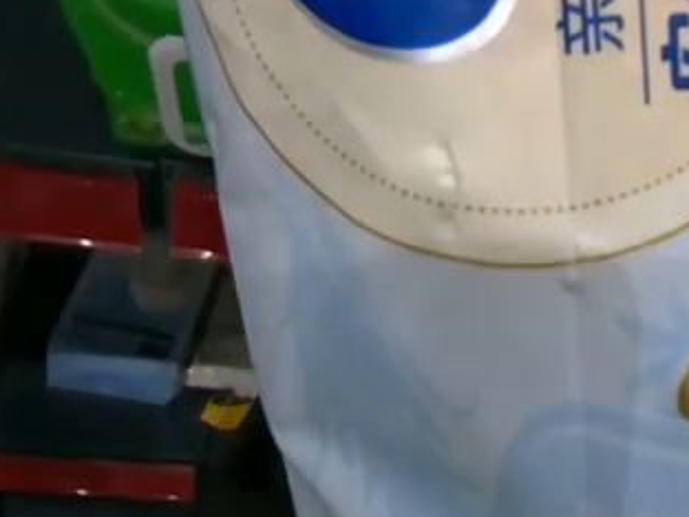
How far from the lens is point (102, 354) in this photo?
2.444 ft

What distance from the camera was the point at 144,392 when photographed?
29.53 inches

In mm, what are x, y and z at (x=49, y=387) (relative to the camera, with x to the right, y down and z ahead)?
(-280, 126, 763)

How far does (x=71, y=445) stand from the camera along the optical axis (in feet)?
2.426

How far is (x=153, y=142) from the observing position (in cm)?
38.4

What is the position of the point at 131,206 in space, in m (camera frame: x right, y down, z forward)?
(-0.106, -0.025, 0.400)

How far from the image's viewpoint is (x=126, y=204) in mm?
399

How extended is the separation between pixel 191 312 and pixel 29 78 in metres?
0.378

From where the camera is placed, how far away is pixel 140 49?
0.327m

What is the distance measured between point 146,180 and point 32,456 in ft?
1.472

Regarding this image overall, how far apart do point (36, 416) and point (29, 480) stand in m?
0.060

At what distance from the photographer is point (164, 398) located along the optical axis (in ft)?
2.463

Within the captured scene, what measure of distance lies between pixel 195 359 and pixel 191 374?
1.6 centimetres

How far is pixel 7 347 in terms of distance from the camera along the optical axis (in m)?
0.779

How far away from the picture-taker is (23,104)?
0.417 m

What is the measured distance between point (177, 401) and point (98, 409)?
0.072m

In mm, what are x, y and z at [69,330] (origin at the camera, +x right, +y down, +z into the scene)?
(-258, 70, 754)
